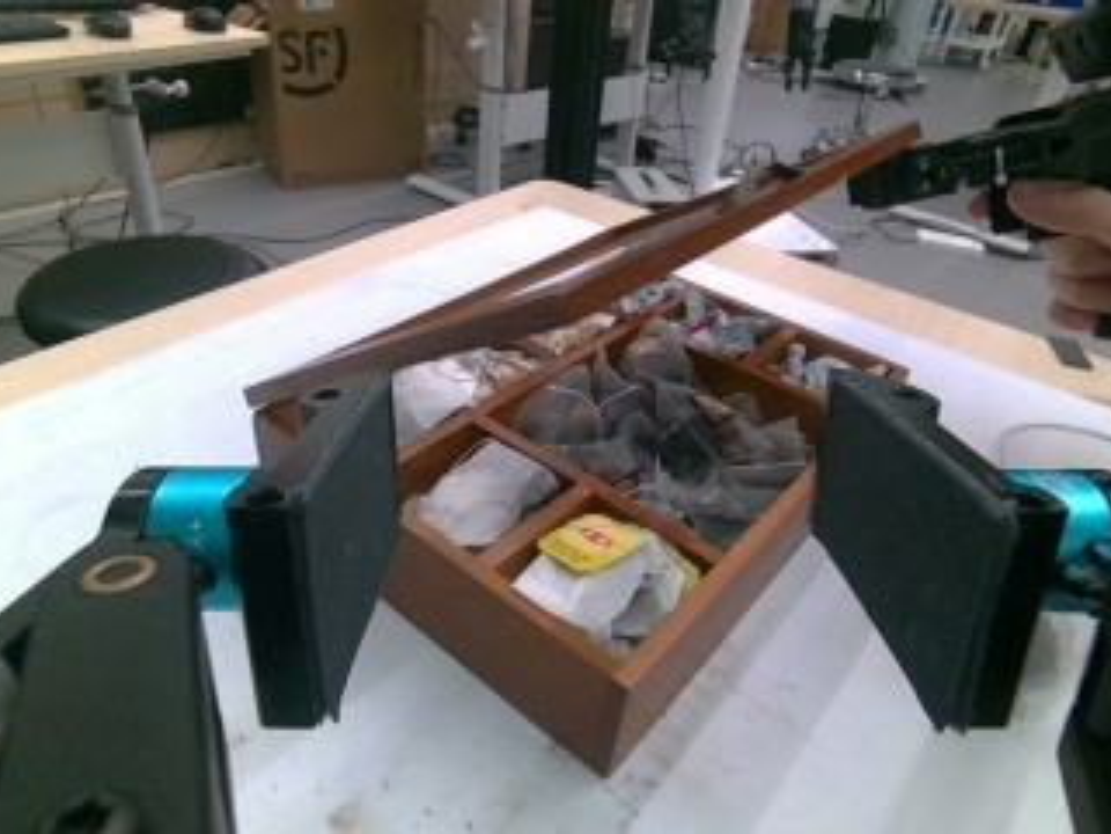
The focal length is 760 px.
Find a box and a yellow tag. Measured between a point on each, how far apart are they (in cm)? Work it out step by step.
Box: at (338, 67), depth ≈ 241.6 cm
Yellow tag: at (595, 540), depth ≈ 26.7 cm
Gap in the image plane ≈ 134.8 cm
Depth gap = 241.6 - 26.7 = 214.9 cm
Distance = sqrt(gap in the image plane^2 + depth gap^2) = sqrt(134.8^2 + 214.9^2) = 253.7 cm
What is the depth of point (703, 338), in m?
0.406
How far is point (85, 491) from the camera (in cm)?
34.0
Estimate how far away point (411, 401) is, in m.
0.327
